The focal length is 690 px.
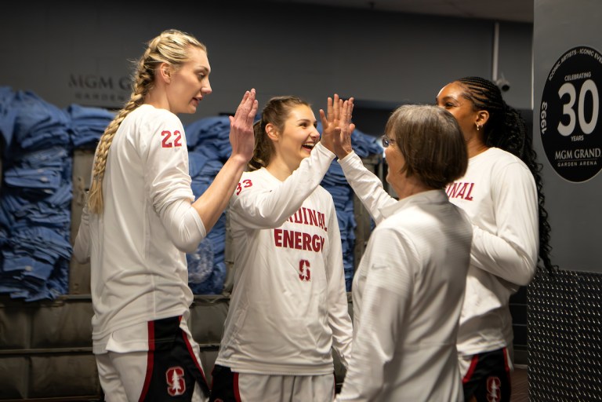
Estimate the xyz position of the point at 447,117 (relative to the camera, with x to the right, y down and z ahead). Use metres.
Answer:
(0.35, -0.20, 1.65)

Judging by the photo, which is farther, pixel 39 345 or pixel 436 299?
pixel 39 345

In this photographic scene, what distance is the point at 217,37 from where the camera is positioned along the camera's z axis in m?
7.51

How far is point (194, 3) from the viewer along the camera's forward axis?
7.41 meters

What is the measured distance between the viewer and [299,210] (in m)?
2.71

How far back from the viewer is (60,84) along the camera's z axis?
275 inches

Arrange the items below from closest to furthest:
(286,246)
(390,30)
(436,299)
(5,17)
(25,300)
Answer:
(436,299) < (286,246) < (25,300) < (5,17) < (390,30)

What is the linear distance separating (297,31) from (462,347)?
6.16m

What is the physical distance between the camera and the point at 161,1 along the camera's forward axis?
7.29 metres

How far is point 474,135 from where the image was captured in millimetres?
2395

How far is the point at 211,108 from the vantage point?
7.45 meters

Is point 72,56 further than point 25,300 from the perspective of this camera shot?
Yes

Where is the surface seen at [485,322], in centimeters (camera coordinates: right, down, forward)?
(57, 37, 213)

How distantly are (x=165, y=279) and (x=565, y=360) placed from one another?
6.21 ft

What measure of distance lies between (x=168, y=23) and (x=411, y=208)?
6.28 meters

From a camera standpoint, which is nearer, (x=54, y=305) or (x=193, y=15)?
(x=54, y=305)

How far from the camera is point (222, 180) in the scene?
6.75 feet

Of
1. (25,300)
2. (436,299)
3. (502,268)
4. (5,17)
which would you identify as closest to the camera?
(436,299)

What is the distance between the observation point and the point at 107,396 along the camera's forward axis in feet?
6.77

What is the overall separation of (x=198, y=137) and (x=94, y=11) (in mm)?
3165

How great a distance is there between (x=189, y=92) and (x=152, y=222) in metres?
0.48

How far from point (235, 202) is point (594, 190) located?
1548 mm

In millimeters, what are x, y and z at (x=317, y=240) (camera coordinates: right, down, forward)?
(66, 154, 2695)
